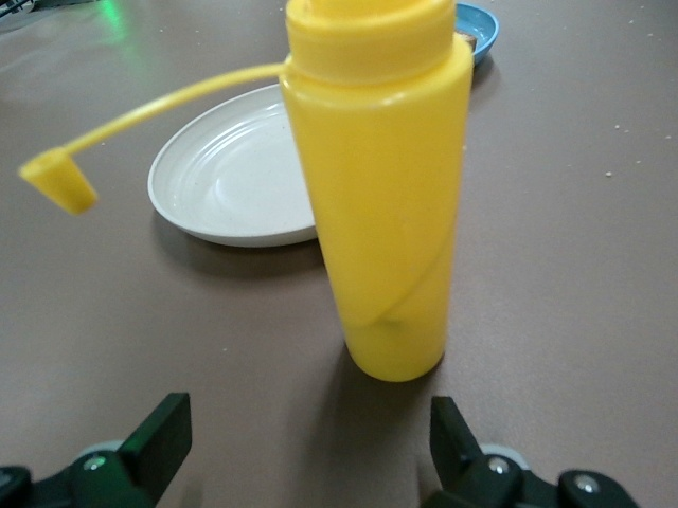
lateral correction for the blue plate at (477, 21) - Right
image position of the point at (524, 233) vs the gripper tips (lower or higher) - Higher
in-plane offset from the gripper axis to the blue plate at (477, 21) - Right by 16 centimetres, up by 27 centimetres
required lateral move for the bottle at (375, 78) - Right
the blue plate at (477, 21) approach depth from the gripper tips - 30 centimetres
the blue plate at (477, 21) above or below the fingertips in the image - Above
